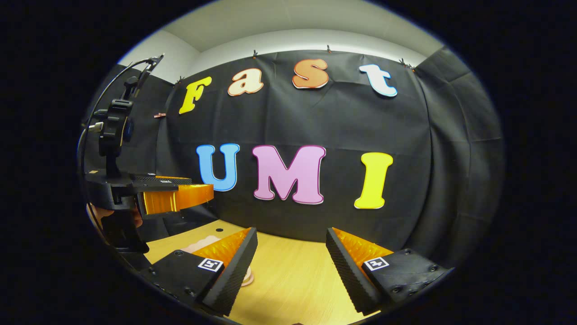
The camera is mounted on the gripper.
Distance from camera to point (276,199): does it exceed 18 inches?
Yes.
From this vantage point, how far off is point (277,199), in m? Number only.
0.72
